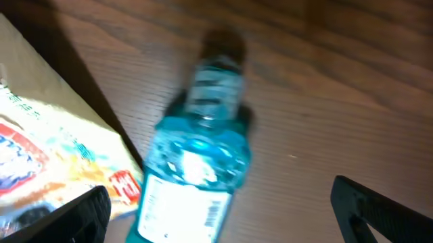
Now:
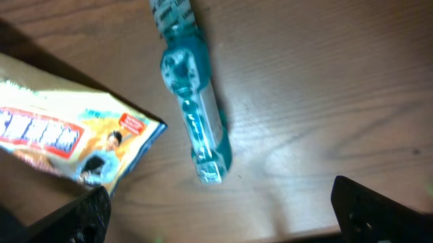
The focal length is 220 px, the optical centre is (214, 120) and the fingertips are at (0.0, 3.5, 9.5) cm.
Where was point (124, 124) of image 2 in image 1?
[115, 182]
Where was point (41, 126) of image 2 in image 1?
out of view
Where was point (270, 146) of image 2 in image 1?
out of view
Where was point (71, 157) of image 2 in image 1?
[4, 197]
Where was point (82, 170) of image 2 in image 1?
[12, 221]
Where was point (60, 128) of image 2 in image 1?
[15, 152]
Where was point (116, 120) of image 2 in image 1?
[108, 173]
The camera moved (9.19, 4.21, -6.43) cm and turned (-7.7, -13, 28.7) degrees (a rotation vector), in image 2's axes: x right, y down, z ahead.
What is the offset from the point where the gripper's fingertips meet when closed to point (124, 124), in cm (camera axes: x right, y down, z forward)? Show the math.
In image 1: (115, 182)
Lens distortion: small
Corrected for the turn = (115, 182) rotated by (7.7, 13, -28.7) degrees = (201, 174)
Disparity in x = 201 - 124 = 77 px
Pixels from centre = 201 - 214 = -13 px
Depth = (focal length × move right - pixels from centre × move ahead) / disparity = (220 × 9.19 - (-13) × (-6.43)) / 77 = (2021.8 - 83.59) / 77 = 1938.21 / 77 = 25.2 cm
Right of the camera = (x - centre x) × depth / focal length = (124 - 214) × 25.2 / 220 = -10.3 cm
Down from the camera = (y - centre y) × depth / focal length = (124 - 120) × 25.2 / 220 = 0.5 cm
Offset = (right, down, depth) - fingertips = (-10.3, 0.5, 25.2) - (0.0, 3.5, 9.5) = (-10.3, -3.0, 15.7) cm
Would closing now pinch that exact spot? no
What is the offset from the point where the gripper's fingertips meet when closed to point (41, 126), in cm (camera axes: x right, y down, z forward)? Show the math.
In image 1: out of view, so can't triangulate
Depth by eye ≈ 22.3 cm
Right of the camera ≈ -17.7 cm
Down from the camera ≈ 0.6 cm
Offset = (right, down, depth) - fingertips = (-17.7, 0.6, 22.3) - (0.0, 3.5, 9.5) = (-17.7, -2.9, 12.8) cm
Would closing now pinch that exact spot? no
